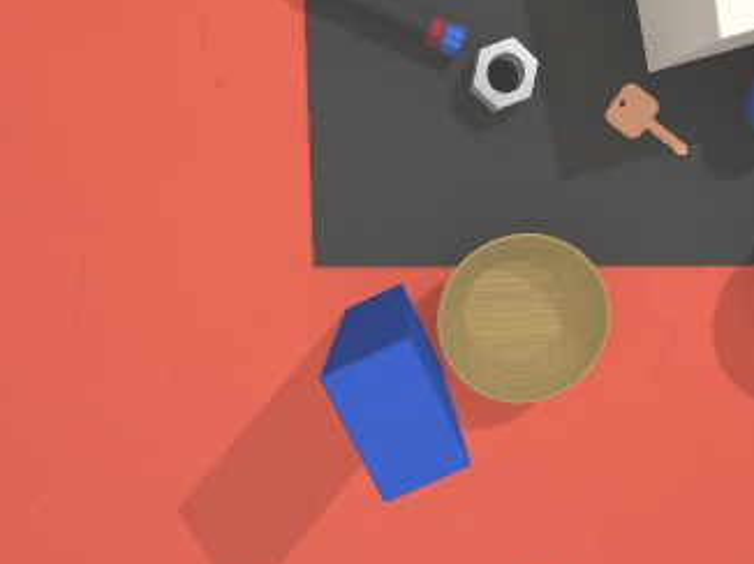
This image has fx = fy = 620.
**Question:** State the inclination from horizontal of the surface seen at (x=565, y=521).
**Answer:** 0°.

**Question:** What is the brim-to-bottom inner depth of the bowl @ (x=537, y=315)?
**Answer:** 1.1 inches.

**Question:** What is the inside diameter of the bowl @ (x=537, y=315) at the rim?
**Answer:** 3.8 inches.

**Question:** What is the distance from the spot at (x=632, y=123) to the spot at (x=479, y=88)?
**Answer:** 3.7 inches.

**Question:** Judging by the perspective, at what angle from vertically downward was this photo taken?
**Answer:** 8°.

